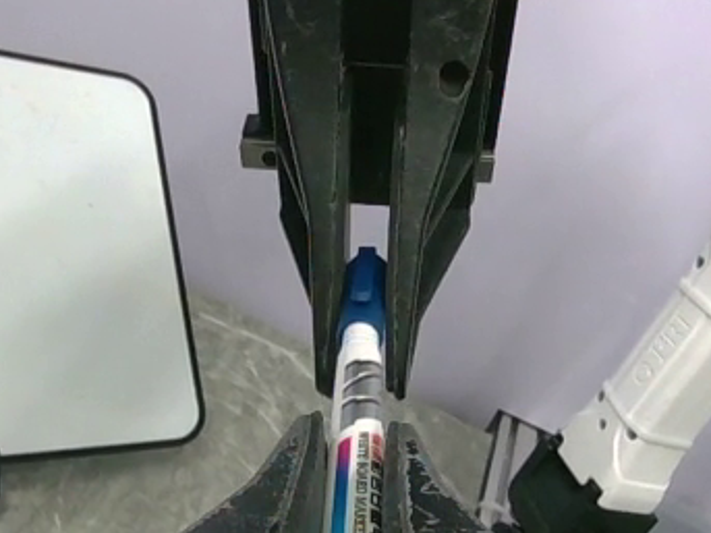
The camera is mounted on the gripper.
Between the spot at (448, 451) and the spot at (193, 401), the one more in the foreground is the spot at (193, 401).
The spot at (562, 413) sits 32 inches from the camera.
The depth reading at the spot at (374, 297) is 8 inches.
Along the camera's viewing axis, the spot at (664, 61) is 27 inches out.
